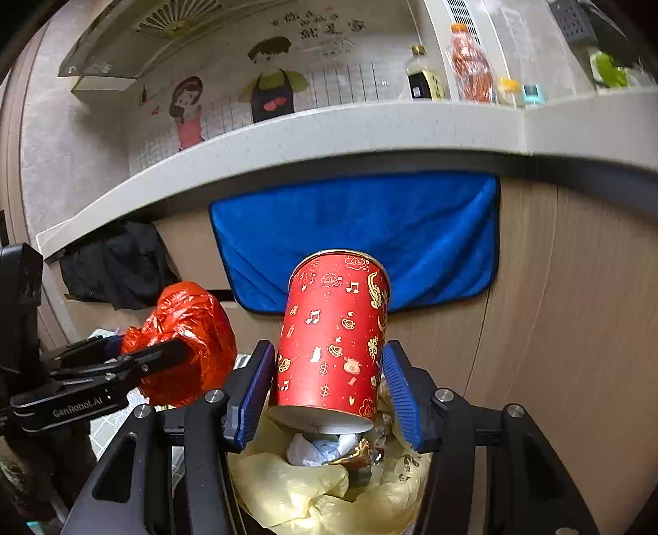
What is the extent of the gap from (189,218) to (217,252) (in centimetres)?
6.8

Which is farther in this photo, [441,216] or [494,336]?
[494,336]

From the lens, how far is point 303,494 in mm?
158

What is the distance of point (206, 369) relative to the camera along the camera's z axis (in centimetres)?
15.3

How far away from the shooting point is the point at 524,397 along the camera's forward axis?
231 mm

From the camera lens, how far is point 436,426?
0.202 ft

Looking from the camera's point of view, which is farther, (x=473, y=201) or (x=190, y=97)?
(x=190, y=97)

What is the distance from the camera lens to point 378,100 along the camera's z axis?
0.692 m

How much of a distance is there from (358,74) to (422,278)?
754 millimetres

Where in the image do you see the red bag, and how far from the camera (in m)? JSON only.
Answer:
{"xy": [184, 331], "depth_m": 0.154}

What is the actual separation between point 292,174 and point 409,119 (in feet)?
0.475

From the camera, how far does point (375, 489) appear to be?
17.5 cm

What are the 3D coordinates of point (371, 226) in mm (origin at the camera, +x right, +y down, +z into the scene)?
(48, -46, 281)

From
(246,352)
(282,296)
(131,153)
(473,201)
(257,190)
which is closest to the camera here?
(473,201)

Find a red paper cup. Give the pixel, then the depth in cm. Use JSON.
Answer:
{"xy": [334, 335], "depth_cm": 10.9}

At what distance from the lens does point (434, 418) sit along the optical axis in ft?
0.213

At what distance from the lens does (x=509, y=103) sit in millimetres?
338

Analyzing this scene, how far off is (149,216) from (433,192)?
42.2 cm

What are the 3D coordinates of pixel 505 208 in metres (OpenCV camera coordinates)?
(0.209, -0.073, 0.245)
